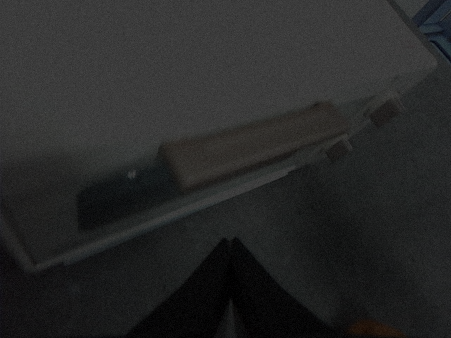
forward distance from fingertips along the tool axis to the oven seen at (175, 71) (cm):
6.8
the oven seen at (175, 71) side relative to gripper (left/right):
left
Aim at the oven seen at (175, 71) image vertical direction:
up
